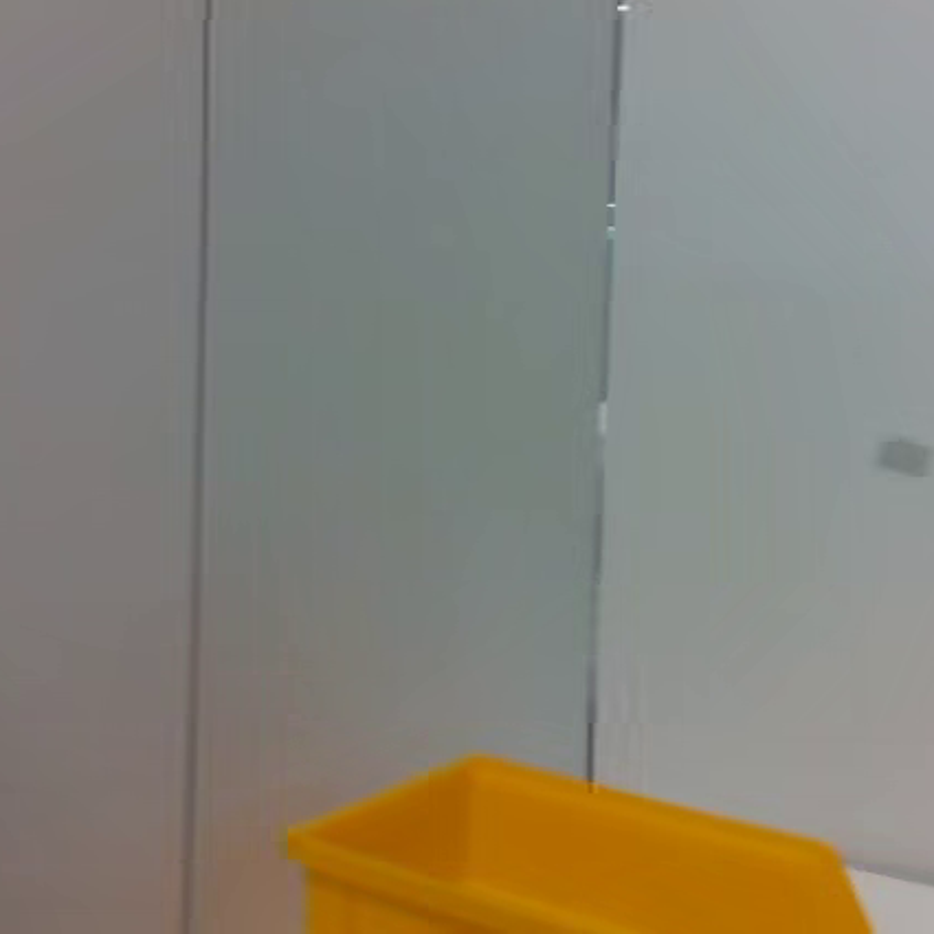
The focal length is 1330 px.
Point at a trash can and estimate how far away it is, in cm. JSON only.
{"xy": [574, 858], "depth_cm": 62.3}
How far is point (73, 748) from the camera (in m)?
0.536
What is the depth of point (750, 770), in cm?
89.3
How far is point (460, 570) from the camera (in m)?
0.778
